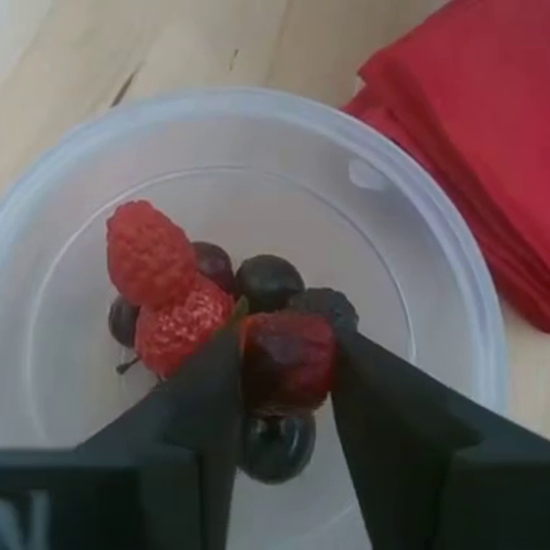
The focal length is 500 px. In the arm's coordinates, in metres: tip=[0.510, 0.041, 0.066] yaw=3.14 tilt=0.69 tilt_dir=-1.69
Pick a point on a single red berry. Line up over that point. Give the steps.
Single red berry: pixel (286, 355)
Where the gripper would land: (276, 357)
Offset right in the picture ~ -0.001 m
Offset up in the picture ~ -0.002 m
Picture right, in the arm's axes = (cos(yaw), sin(yaw)) = (cos(3.14), sin(3.14)) = (-1.000, 0.002)
Picture up, in the arm's axes = (-sin(yaw), cos(yaw)) = (-0.002, -1.000)
Move = offset right * picture right + offset up * picture up = -0.001 * (-1.000, 0.002) + (-0.002) * (-0.002, -1.000) = (0.001, 0.002) m
New position = tip + move = (0.510, 0.041) + (0.001, 0.002) = (0.511, 0.043) m
Distance to move = sqrt(0.001**2 + 0.002**2) = 0.002 m
Lined up already (within 0.02 m)? 0.002 < 0.02, so yes
